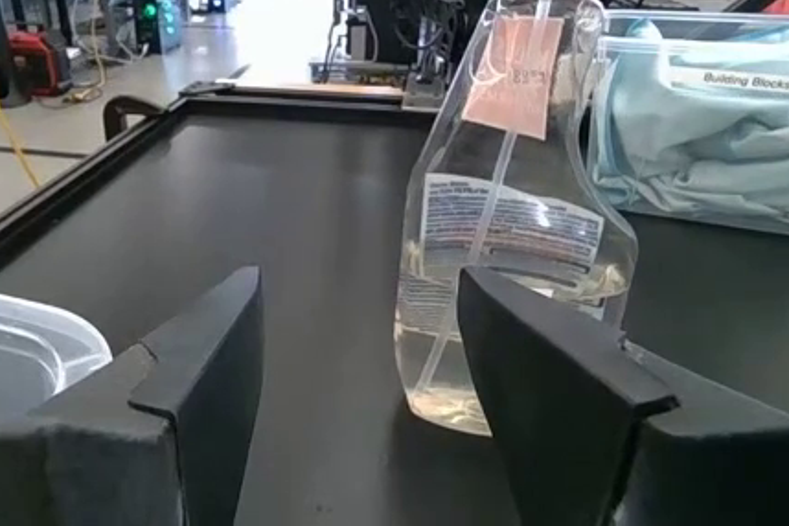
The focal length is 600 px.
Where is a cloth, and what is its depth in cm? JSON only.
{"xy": [738, 155], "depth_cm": 46.4}
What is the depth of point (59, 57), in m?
4.208
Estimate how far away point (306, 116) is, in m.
0.760
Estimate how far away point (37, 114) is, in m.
3.827
